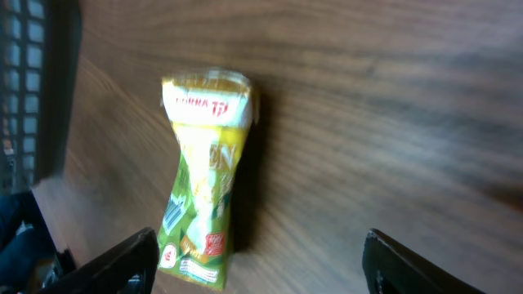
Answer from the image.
Forward distance along the tool axis, fingertips to the packet, in centimeters? No need to be exact. Tell me briefly.
=> Roughly 6cm ahead of the tips.
Determine the lateral and vertical displacement of the end effector required to align it with the packet in the gripper's own frame. Use centimeters. No need to be exact. Tell me briefly.
=> Correction is 3cm left and 4cm up.
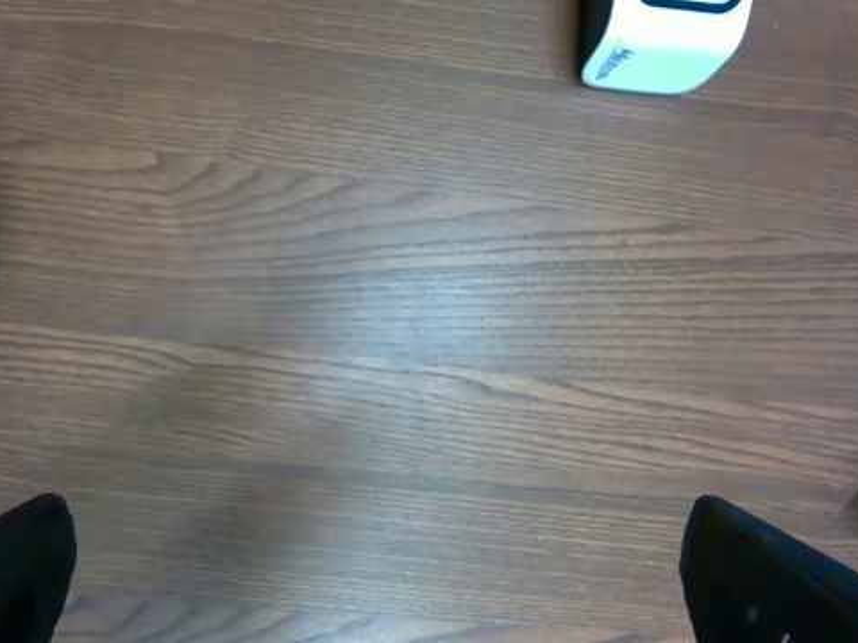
Forward distance along the tool axis, fingertips to the white scanner, in centimeters? No need to be exact. Tell me briefly.
=> Roughly 34cm ahead of the tips.
Determine the lateral and vertical displacement of the end effector required to align it with the white scanner in the gripper's own frame. Use centimeters. No need to be exact. Tell me briefly.
=> Correction is 18cm right and 7cm up.
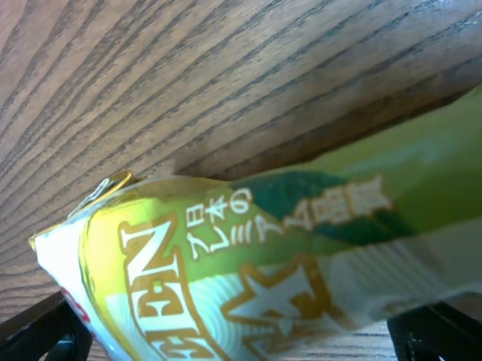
Determine the lateral and vertical displacement of the end effector required to align it with the packet in the gripper's own frame. Use centimeters. No need to be exact. Tell me briefly.
=> Correction is 1cm left and 3cm up.
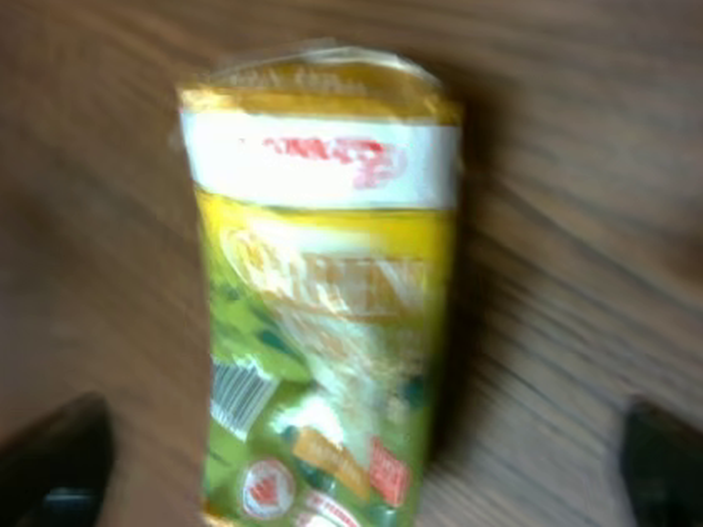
Determine the lateral and vertical displacement of the end effector required to align it with the packet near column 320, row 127 in the gripper's own frame. Use centimeters. No need to be exact. Tell me briefly.
=> Correction is 1cm left and 4cm up.
